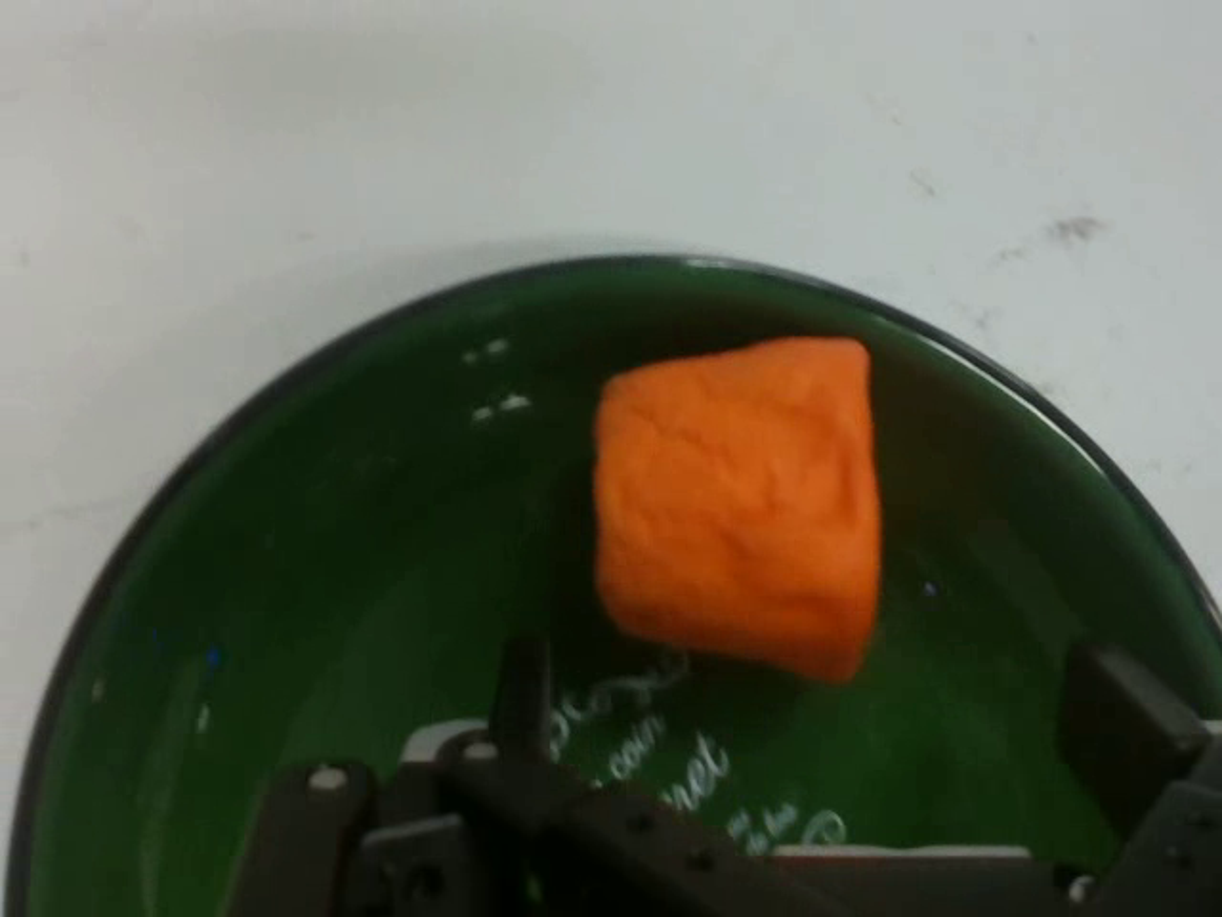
Check whether the width of the orange block is under 2 centimetres. Reply YES or NO. NO
Please compute the straight-line distance between the orange block at pixel (736, 486) and the green plate at pixel (319, 587). Report lengths in cm. Reply in plain English. A straight line from the orange block at pixel (736, 486) to the green plate at pixel (319, 587) would be 9.6 centimetres long.
Estimate how far from the lens the orange block is. Report lengths in cm. Reply in plain English. The estimated depth of the orange block from the camera is 18.1 centimetres.
